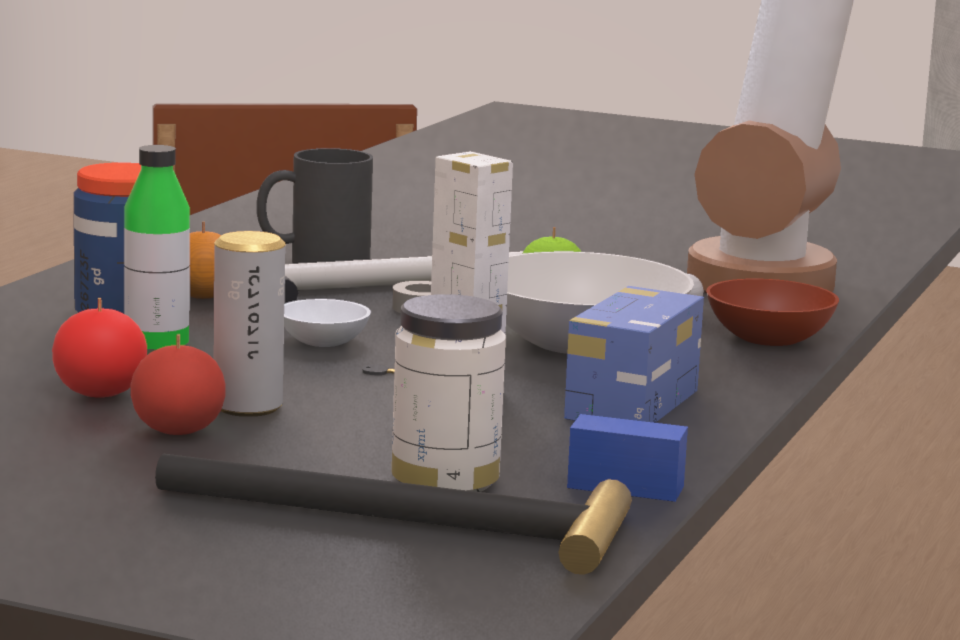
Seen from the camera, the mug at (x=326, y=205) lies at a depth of 6.9 feet.
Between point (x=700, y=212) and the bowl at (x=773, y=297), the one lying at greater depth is point (x=700, y=212).
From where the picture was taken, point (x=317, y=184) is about 6.9 feet away.
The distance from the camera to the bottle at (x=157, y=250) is 5.9 feet.
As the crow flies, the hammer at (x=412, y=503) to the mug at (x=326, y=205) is 2.3 feet.
